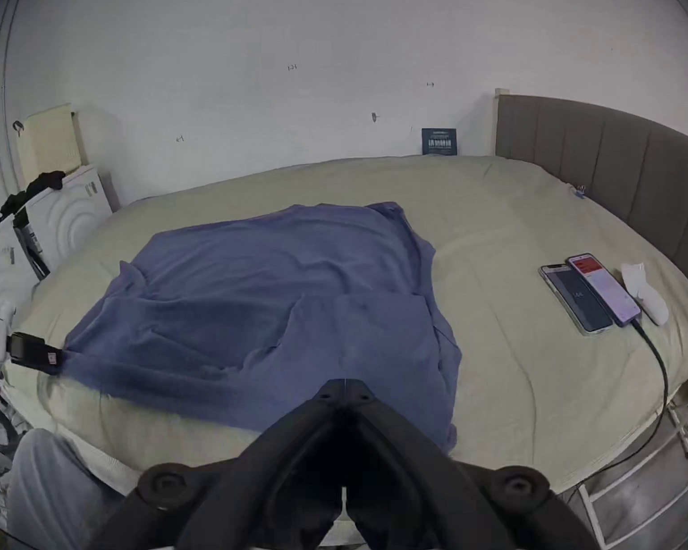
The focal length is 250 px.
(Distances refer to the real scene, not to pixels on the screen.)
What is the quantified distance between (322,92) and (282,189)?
1.861ft

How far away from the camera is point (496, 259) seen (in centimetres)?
35.8

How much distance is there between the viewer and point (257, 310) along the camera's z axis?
0.305 m

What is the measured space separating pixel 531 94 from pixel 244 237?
4.814 ft

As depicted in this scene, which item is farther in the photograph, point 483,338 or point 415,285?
point 415,285

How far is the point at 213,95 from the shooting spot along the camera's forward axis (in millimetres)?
889

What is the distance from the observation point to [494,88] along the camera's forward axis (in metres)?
0.850

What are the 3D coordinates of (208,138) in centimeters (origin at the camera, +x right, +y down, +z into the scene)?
(-66.3, -66.1, 101.1)

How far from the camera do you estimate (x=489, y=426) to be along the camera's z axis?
6.97 inches

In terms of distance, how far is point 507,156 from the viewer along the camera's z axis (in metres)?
0.858

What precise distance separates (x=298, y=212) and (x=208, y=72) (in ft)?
3.355

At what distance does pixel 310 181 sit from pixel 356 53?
66.6 centimetres

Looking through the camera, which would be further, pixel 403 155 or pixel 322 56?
pixel 403 155

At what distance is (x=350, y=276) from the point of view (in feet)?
1.108

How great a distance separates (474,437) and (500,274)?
0.805ft

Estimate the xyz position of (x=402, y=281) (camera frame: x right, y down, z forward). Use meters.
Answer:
(0.076, 0.009, 0.326)

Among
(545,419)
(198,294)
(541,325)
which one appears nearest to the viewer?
(545,419)

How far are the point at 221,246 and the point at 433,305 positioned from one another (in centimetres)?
39.9

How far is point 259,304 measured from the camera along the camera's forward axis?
0.309 m

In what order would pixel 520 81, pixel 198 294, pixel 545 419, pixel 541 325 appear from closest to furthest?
1. pixel 545 419
2. pixel 541 325
3. pixel 198 294
4. pixel 520 81

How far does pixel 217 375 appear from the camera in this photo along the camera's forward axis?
0.235 metres

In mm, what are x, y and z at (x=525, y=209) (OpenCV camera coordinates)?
(411, -148, 467)

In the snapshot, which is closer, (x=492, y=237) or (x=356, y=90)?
(x=492, y=237)
